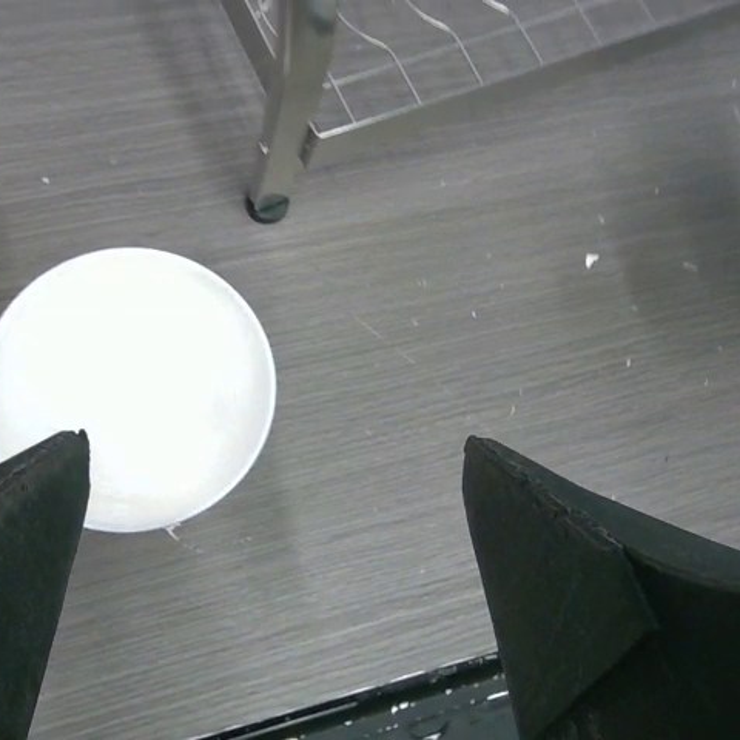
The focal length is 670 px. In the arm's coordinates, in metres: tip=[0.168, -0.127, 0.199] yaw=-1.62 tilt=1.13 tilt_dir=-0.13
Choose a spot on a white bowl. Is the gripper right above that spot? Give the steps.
White bowl: pixel (128, 350)
Spot straight below the gripper: (226, 492)
Error right in the picture ≈ -0.042 m
Error up in the picture ≈ 0.057 m
Picture right, in the arm's axes = (cos(yaw), sin(yaw)) = (cos(-1.62), sin(-1.62)) = (-0.049, -0.999)
Picture up, in the arm's axes = (-sin(yaw), cos(yaw)) = (0.999, -0.049)
Move = error right * picture right + error up * picture up = -0.042 * (-0.049, -0.999) + 0.057 * (0.999, -0.049) = (0.059, 0.039) m
New position = tip + move = (0.168, -0.127) + (0.059, 0.039) = (0.227, -0.088) m
Distance to move = sqrt(0.059^2 + 0.039^2) = 0.071 m
Lined up (within 0.02 m)? 0.071 >= 0.02, so no
